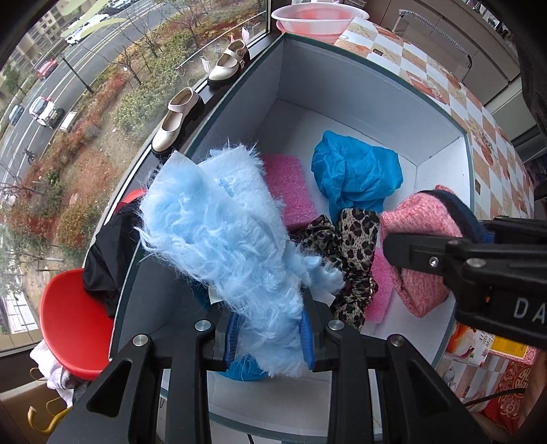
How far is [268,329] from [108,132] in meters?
2.198

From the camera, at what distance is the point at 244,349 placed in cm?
8.8

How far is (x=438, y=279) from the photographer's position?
7.9cm

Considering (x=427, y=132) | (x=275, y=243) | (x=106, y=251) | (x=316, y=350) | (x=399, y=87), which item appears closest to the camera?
(x=316, y=350)

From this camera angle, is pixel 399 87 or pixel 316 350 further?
pixel 399 87

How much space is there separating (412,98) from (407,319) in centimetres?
20.5

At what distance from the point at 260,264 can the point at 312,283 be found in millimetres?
43

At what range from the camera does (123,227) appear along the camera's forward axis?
34.0 centimetres

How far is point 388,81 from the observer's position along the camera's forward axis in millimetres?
130

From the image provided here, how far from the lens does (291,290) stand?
91 mm

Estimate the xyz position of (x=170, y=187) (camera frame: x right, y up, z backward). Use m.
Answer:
(-0.042, 0.020, -0.082)

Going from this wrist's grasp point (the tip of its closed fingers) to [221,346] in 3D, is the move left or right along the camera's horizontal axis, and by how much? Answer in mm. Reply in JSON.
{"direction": "left", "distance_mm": 17}

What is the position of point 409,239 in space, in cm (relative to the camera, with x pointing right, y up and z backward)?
(7.0, -0.3, -8.7)

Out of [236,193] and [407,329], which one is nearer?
[236,193]

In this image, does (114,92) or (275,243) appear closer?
(275,243)

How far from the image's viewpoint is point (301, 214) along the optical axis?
172 mm

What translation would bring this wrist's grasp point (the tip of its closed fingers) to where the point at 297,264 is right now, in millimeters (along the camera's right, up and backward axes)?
(15, 19, 29)

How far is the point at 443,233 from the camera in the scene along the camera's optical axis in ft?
0.242

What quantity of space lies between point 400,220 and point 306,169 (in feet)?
0.437

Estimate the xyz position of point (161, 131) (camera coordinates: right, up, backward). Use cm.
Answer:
(-33.7, 32.0, -54.4)

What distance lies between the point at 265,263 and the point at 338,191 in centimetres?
9.9

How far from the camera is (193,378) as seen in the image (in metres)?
0.048

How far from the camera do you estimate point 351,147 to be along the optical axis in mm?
161

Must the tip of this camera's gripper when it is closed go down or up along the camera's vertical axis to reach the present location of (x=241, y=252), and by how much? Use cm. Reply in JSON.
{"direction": "up", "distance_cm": 2.7}

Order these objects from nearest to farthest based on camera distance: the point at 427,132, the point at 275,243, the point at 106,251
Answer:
the point at 275,243 < the point at 427,132 < the point at 106,251

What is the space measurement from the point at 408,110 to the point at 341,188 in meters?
0.120

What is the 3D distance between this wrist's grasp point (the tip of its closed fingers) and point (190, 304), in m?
0.092
